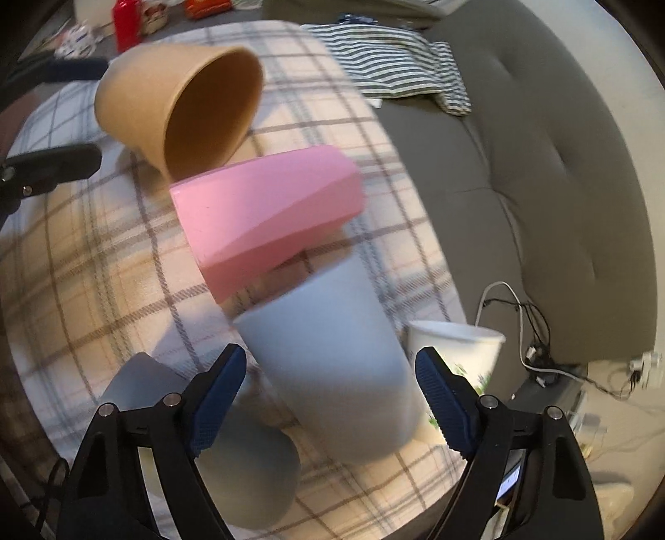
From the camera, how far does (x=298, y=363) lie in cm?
9.7

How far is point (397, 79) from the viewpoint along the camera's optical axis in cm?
43.9

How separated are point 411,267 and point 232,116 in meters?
0.173

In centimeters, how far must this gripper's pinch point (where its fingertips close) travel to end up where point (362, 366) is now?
3.2

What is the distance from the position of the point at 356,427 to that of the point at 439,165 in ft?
1.836

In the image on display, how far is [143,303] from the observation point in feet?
0.415

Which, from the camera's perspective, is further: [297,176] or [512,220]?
[512,220]

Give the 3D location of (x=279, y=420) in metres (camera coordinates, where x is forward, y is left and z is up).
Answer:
(0.149, 0.035, -0.094)

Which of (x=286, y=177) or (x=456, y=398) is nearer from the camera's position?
(x=456, y=398)

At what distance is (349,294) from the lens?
0.330 ft

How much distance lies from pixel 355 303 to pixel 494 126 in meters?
0.727

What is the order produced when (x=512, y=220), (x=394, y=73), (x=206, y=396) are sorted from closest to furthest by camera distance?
(x=206, y=396) → (x=394, y=73) → (x=512, y=220)

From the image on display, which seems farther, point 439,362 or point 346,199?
point 346,199

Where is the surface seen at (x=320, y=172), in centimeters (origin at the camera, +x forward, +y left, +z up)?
(11.8, 0.6, 5.3)

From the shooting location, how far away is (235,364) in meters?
0.095

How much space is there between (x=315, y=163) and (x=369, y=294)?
0.070 metres

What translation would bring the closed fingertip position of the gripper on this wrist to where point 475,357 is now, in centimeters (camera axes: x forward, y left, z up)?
(0.1, -8.4, -1.0)

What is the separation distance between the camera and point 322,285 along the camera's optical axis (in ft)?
0.311

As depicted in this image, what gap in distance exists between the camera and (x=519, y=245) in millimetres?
569

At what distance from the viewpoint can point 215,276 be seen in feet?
0.333

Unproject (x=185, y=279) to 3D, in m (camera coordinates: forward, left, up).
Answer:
(0.138, 0.089, 0.000)

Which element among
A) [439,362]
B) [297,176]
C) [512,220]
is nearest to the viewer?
[439,362]

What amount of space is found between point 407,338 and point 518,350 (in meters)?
0.592

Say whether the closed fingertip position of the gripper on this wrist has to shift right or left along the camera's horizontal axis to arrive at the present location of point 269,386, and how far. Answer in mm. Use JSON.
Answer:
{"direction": "left", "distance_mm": 41}

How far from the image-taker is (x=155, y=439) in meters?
0.048

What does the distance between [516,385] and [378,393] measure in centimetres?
71.4

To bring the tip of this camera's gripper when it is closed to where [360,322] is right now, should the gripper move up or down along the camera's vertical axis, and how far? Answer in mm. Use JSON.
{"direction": "up", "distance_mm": 19}
